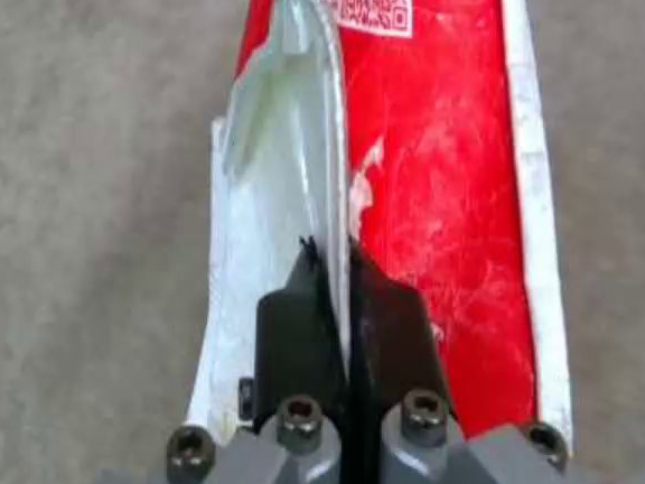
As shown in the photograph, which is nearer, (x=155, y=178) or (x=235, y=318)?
(x=235, y=318)

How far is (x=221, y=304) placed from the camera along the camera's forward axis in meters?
0.17

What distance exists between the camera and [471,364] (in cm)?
14.3

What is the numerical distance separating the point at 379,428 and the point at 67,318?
139 mm

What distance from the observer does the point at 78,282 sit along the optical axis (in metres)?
0.19

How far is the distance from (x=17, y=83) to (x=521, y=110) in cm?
18.3

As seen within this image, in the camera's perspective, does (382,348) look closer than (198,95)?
Yes

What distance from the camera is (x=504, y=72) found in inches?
6.34

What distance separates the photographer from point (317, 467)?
0.09m

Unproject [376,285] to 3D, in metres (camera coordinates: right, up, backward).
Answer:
(0.012, -0.007, -0.121)

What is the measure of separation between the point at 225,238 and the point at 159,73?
0.226 ft

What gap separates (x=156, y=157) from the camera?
204mm

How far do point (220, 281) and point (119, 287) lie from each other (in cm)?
4.5

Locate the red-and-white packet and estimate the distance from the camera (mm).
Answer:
(421, 156), 153 mm

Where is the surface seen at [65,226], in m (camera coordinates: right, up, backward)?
(-0.097, 0.004, -0.196)

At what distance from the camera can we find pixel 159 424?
0.18 metres

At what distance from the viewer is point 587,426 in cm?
19.2

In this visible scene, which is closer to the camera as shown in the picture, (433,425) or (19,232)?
(433,425)
